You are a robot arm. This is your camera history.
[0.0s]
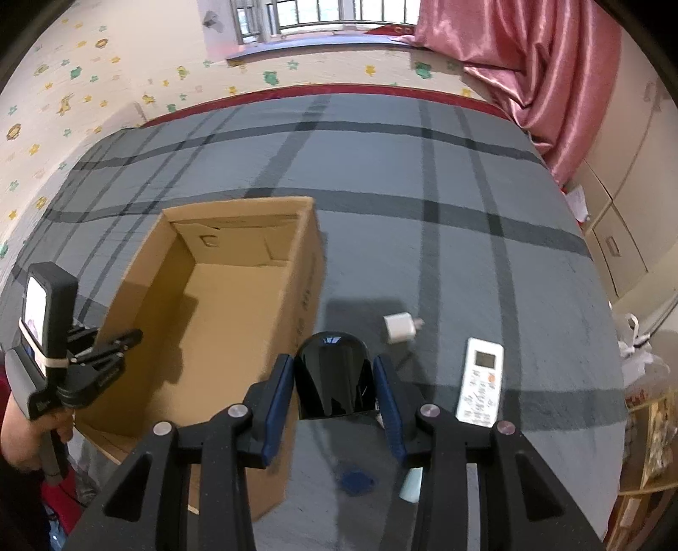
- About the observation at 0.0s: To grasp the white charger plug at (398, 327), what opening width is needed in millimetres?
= 33
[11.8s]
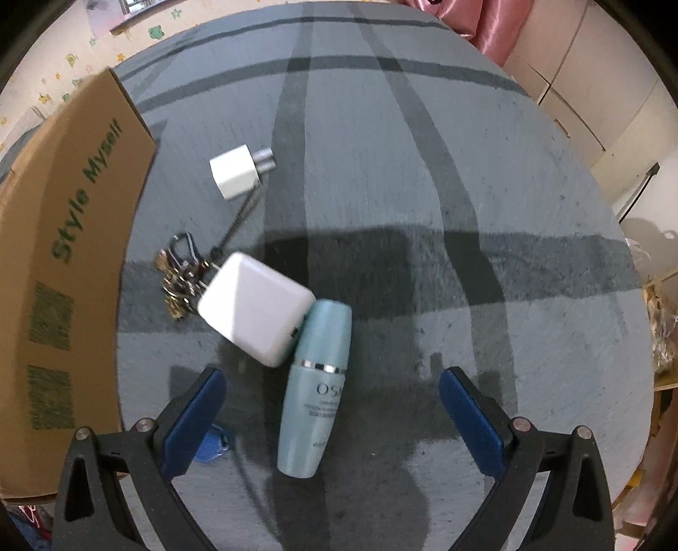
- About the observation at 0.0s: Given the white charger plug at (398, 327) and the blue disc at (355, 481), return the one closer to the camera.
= blue disc
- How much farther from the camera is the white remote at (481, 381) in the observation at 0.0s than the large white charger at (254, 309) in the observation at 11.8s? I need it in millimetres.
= 120
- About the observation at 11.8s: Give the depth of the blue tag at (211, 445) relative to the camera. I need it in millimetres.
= 109
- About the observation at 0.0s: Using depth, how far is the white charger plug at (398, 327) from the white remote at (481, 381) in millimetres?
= 113
